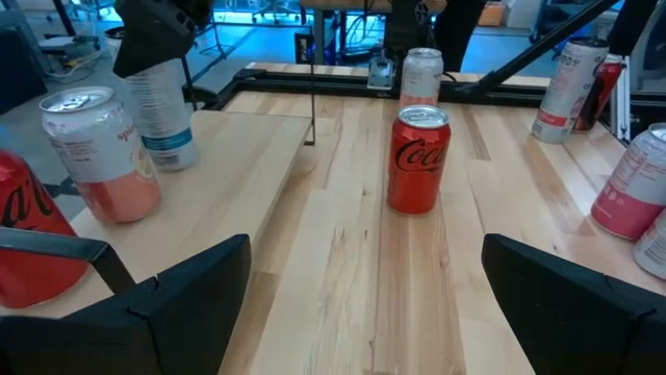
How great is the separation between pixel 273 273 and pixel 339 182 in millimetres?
175

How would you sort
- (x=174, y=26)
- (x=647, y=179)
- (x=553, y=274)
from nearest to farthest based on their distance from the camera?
(x=553, y=274)
(x=174, y=26)
(x=647, y=179)

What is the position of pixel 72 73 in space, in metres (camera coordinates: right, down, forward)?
(-2.511, -1.113, 3.163)

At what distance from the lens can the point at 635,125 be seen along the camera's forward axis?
0.657 m

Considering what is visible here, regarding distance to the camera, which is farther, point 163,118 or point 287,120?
point 287,120

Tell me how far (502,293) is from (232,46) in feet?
13.212

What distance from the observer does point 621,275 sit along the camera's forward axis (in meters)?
0.346

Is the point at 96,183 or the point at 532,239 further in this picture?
the point at 532,239

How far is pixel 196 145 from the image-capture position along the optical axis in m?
0.431

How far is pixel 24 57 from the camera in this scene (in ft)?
8.854

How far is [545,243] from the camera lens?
1.256ft

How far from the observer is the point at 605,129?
0.607 m

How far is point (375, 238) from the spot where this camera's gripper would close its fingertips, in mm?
283

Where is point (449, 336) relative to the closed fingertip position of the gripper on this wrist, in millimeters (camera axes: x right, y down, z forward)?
(89, 109, 184)

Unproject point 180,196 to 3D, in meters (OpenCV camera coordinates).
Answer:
(-0.175, 0.006, 0.376)

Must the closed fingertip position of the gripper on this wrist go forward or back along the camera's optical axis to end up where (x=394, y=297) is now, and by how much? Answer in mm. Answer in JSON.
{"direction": "forward", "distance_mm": 216}

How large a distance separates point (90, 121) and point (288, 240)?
0.218m

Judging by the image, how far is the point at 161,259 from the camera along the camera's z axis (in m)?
0.299

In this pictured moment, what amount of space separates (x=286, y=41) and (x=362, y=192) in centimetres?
398.1

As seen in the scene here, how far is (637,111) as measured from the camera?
0.646 metres

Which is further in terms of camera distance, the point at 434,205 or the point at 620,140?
the point at 620,140

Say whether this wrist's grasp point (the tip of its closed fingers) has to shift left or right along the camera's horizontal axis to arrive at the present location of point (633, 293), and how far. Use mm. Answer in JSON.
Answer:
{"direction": "right", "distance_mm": 49}

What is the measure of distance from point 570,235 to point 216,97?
614 millimetres

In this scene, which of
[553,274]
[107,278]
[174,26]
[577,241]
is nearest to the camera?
[553,274]

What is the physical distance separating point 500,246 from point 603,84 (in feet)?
1.997

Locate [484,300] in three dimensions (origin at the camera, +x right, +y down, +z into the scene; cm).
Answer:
(14.3, 10.6, 32.3)

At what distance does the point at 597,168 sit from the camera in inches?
19.90
